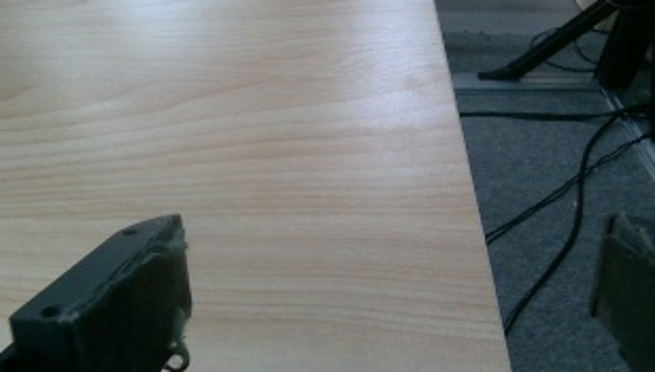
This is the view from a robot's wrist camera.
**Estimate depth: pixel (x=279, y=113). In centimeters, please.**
20

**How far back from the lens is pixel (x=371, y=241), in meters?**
0.15

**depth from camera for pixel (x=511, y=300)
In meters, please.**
0.86

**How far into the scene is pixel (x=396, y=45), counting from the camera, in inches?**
9

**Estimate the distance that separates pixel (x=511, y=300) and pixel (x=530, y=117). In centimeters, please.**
60

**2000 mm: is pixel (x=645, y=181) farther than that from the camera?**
no

